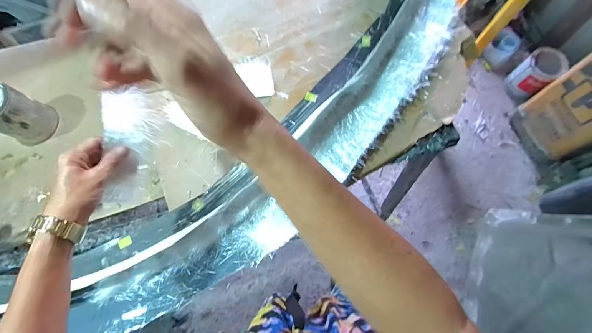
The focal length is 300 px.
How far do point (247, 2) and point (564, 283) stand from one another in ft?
4.15

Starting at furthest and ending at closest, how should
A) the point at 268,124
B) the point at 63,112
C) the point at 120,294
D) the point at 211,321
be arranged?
the point at 211,321
the point at 63,112
the point at 120,294
the point at 268,124

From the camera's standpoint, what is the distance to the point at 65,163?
1.229 feet

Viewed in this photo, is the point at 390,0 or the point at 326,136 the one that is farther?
the point at 390,0

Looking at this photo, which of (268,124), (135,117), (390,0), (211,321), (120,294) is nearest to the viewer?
(268,124)

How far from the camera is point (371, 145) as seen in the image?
2.065ft

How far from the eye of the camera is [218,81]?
0.18 meters

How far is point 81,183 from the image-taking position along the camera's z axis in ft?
1.21

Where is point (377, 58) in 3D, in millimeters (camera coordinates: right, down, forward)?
(176, -232, 650)

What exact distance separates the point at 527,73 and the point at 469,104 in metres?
0.28

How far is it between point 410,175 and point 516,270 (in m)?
0.58

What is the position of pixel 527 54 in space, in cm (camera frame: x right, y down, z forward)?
(117.7, -56.8, 154.0)

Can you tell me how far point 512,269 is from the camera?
1.07 m

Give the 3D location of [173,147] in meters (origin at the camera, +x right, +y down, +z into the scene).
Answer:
(-0.280, -0.042, 0.692)

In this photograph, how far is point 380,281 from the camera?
0.759ft

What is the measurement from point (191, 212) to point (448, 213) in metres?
1.21

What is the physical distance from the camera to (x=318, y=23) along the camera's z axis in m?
0.79

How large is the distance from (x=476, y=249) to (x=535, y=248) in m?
0.23

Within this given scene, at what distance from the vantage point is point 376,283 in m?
0.23

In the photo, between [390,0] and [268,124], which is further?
[390,0]

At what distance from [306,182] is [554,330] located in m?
1.11

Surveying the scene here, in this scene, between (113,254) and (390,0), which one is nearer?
(113,254)

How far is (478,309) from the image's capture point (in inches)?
45.57
